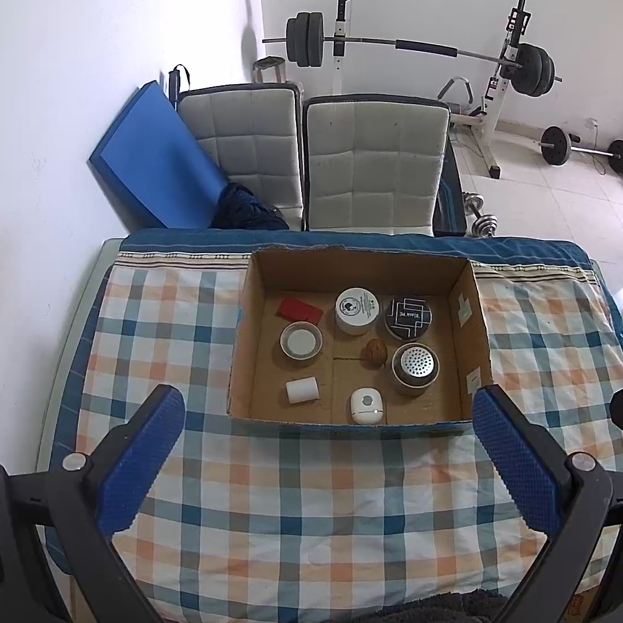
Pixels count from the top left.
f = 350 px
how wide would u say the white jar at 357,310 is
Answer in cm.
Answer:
7 cm.
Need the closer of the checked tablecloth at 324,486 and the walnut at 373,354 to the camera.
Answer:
The checked tablecloth.
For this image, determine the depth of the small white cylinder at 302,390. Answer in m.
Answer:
0.48 m.
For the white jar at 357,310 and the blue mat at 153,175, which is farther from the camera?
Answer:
The blue mat.
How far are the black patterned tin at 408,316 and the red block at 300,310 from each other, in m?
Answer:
0.17 m.
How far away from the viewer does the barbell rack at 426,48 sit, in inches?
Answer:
59 in.
